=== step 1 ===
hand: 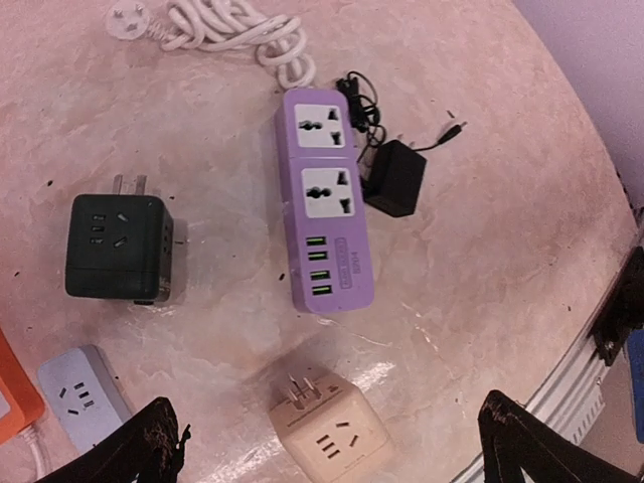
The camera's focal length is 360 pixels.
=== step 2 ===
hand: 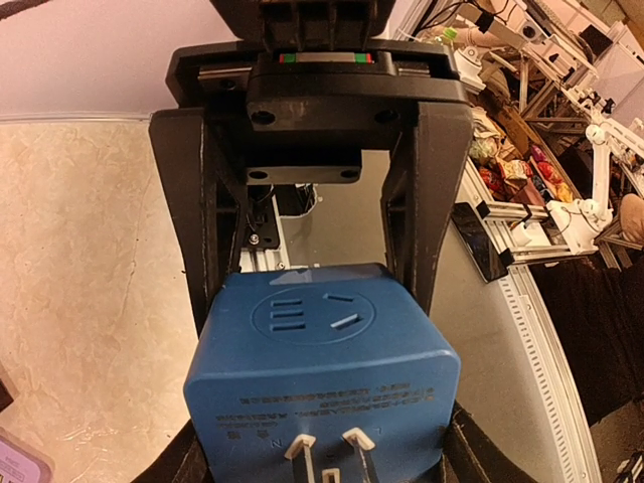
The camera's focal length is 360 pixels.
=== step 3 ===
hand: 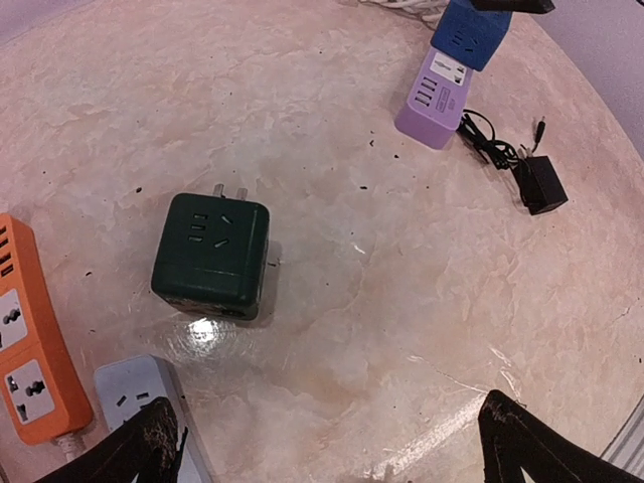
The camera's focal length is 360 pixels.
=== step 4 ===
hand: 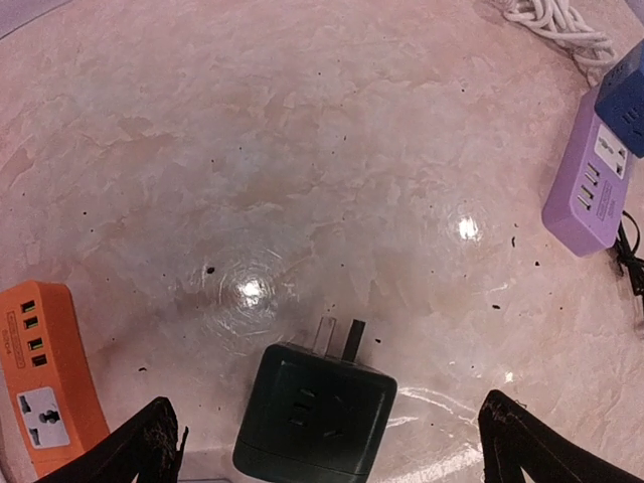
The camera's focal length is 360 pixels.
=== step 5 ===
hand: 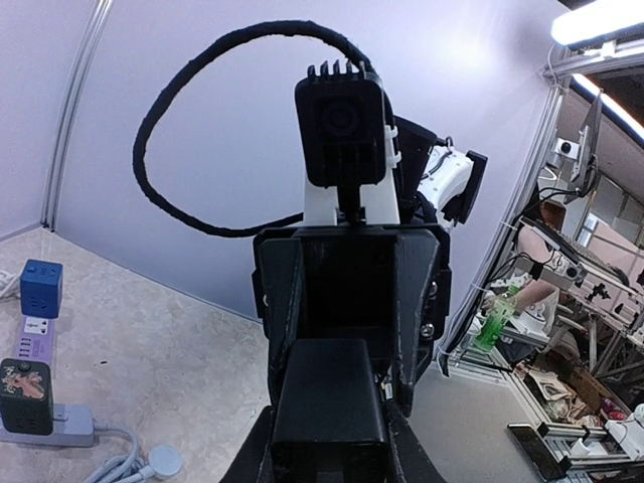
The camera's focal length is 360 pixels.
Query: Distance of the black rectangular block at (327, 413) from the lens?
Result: about 74 mm
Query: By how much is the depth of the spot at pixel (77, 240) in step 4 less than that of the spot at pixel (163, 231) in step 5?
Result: 543 mm
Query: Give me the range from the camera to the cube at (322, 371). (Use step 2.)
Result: about 64 mm
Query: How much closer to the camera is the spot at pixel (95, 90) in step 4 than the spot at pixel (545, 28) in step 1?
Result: 201 mm
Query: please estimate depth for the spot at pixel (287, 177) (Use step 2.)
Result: about 156 mm
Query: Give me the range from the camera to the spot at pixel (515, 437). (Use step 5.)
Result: about 575 mm
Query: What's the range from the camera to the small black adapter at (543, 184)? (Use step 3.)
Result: about 274 mm
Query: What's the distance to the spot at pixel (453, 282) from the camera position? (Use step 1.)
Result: about 287 mm
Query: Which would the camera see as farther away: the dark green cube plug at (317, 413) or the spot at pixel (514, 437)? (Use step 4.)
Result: the dark green cube plug at (317, 413)
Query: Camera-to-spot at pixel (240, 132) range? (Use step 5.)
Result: about 677 mm
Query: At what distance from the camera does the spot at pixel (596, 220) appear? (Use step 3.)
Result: about 307 mm
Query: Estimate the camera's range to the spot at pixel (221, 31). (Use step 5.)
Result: about 621 mm
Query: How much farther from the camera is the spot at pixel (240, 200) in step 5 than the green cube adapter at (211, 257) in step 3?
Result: 541 mm
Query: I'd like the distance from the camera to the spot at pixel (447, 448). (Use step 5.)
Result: about 506 mm
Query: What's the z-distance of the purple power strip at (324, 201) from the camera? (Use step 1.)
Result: about 232 mm
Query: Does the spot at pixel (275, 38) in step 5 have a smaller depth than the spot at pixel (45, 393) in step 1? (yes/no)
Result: no
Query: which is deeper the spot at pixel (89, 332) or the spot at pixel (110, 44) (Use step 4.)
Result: the spot at pixel (110, 44)
